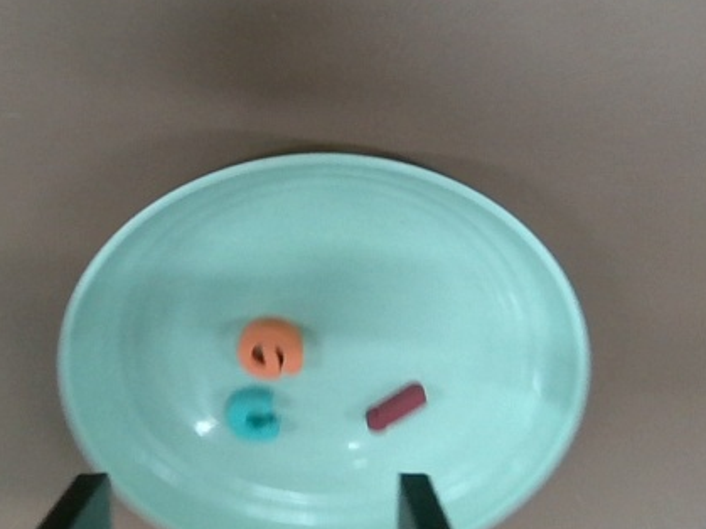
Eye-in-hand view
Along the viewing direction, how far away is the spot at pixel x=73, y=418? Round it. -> about 10 inches
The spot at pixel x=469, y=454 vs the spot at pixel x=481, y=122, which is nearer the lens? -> the spot at pixel x=481, y=122
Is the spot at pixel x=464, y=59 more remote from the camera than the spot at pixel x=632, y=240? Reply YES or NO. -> NO
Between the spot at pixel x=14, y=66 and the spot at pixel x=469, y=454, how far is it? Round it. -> about 9 inches
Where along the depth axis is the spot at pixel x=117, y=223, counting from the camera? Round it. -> about 9 inches
